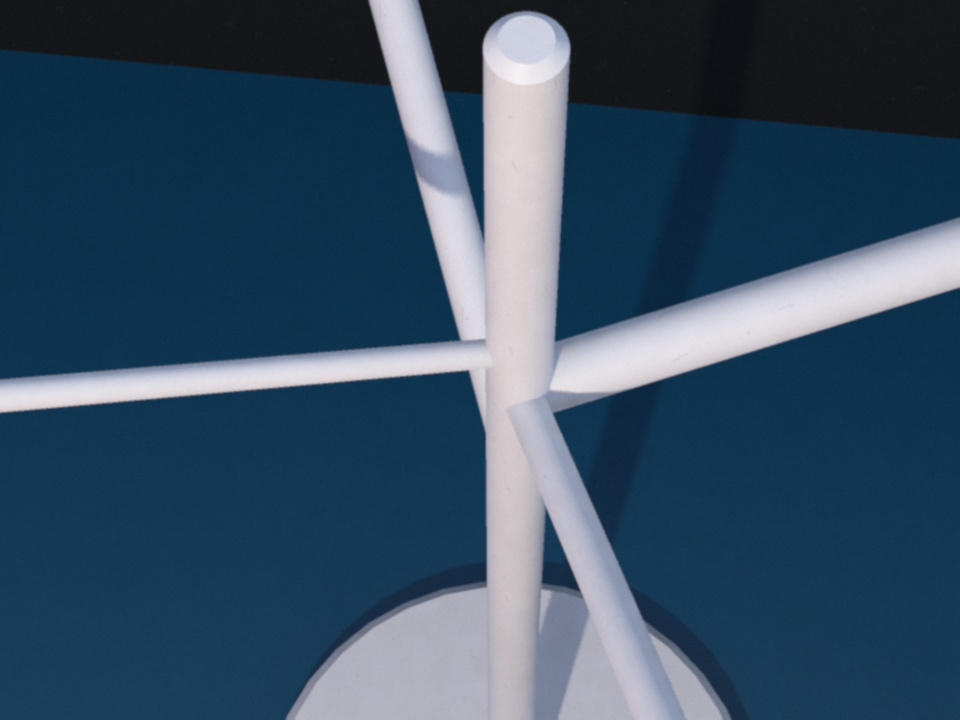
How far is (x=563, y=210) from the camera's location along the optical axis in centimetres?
79.6

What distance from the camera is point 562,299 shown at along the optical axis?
0.78 metres

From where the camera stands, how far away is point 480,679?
2.328 ft

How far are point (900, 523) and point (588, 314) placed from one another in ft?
0.41

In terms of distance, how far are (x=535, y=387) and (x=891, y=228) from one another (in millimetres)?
406

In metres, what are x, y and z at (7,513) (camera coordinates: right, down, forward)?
(-0.151, 0.049, 0.749)

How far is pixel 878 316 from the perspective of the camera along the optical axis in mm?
778

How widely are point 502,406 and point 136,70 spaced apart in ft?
1.43

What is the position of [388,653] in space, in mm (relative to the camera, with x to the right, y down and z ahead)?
(-28, 90, 713)

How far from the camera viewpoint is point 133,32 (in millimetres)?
805

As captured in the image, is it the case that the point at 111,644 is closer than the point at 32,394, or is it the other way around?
the point at 32,394

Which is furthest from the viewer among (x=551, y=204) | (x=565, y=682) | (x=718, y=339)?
(x=565, y=682)

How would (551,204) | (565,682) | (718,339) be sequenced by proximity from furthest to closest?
(565,682), (718,339), (551,204)

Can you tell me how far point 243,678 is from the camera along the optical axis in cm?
72.5

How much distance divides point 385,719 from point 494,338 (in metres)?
0.33

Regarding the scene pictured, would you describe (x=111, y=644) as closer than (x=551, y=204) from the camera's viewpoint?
No

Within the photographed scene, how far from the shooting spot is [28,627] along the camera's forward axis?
732 mm

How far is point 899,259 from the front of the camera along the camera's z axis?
419 mm

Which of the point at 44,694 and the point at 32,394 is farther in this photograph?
the point at 44,694

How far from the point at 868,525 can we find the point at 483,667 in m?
0.13

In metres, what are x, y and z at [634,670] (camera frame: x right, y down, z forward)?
(0.024, 0.048, 0.363)

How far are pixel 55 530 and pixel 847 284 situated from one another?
1.281ft

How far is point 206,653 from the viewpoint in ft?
2.39
